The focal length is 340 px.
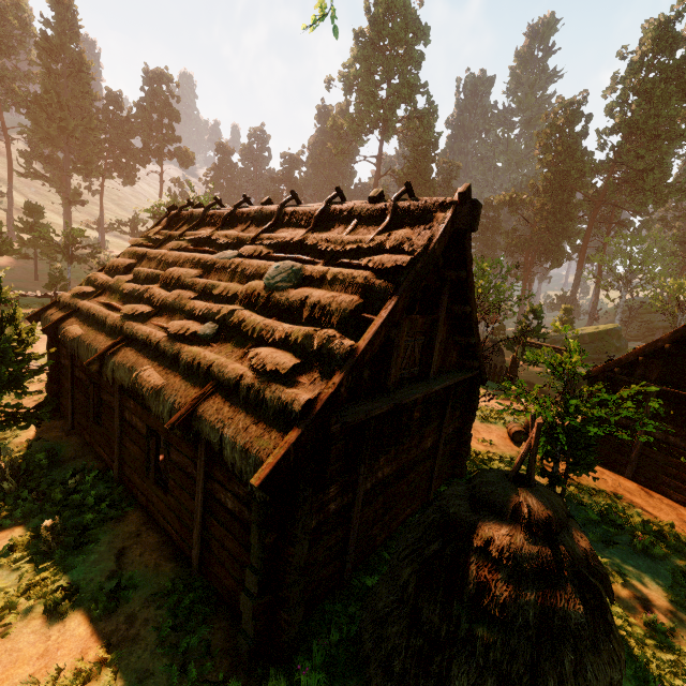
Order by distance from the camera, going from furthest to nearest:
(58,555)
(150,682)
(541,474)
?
(541,474), (58,555), (150,682)

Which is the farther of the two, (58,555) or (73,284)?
(73,284)

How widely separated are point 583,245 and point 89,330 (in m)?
61.9

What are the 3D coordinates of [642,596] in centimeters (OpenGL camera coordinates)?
(667, -565, -764)

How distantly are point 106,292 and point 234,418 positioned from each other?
8769mm

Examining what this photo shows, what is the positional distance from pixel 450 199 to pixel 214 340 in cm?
558

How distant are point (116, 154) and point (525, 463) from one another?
7363cm

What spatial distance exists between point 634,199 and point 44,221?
3824 inches

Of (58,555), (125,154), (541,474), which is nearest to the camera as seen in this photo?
(58,555)

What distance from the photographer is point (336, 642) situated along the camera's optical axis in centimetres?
535

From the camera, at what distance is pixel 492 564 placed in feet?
13.0

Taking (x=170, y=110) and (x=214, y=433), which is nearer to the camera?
(x=214, y=433)

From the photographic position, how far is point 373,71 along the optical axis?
5772cm

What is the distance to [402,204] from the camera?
24.3 feet

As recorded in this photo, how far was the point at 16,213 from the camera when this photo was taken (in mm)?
60281

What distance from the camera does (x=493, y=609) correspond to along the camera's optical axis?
373 centimetres

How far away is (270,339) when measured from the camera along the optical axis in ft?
20.0

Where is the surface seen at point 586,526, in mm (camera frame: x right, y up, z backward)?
(7148, -5389, -10055)

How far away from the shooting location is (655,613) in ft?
23.3

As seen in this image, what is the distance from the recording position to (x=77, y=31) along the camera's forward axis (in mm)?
45656

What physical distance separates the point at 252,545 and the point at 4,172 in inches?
3935

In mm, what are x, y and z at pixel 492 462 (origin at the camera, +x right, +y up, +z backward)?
(5681, -4541, -13031)

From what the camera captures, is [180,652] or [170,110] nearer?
[180,652]
